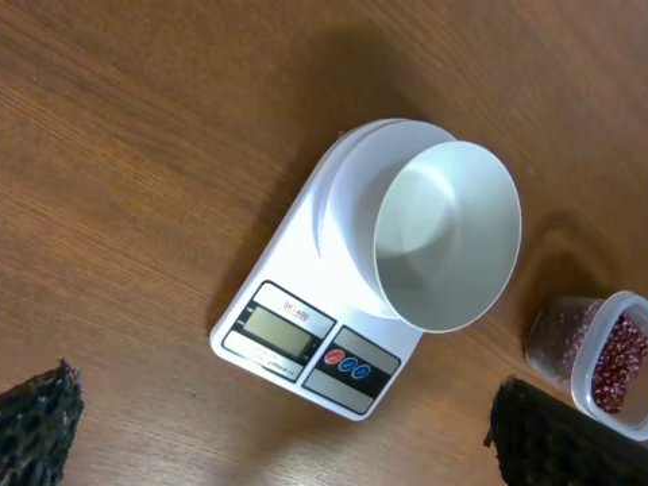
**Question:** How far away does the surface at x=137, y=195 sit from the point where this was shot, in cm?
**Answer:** Approximately 26.5 cm.

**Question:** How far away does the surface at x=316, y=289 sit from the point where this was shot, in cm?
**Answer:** Approximately 30.8 cm.

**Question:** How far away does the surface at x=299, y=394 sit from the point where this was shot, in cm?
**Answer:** Approximately 32.4 cm.

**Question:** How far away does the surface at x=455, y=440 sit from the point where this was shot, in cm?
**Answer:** Approximately 43.2 cm.

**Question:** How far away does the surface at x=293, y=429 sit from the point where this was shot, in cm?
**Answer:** Approximately 34.3 cm.

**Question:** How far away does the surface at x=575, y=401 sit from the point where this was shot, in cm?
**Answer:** Approximately 39.7 cm.

